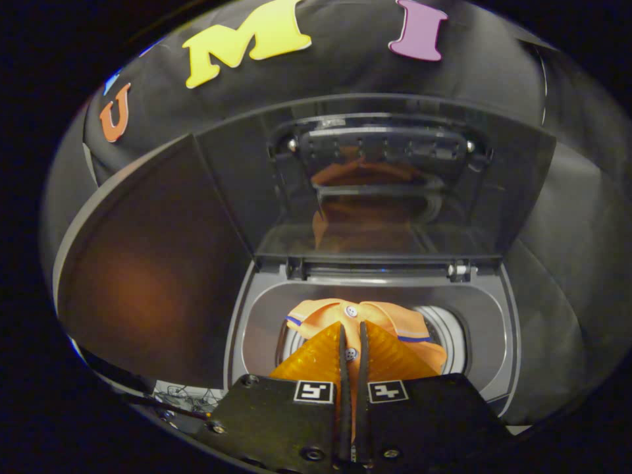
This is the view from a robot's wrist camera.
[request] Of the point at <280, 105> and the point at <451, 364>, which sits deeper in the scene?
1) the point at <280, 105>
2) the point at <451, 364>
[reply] 2
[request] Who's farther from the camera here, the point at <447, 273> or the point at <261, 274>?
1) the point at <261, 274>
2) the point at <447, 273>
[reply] 1
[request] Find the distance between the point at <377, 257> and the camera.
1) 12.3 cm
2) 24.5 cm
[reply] 2
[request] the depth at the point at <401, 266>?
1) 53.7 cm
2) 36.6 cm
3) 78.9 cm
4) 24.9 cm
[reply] 4
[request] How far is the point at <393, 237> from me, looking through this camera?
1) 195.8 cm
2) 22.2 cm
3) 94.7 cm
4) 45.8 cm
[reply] 2
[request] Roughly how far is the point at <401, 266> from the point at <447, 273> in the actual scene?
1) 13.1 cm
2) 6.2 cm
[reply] 2
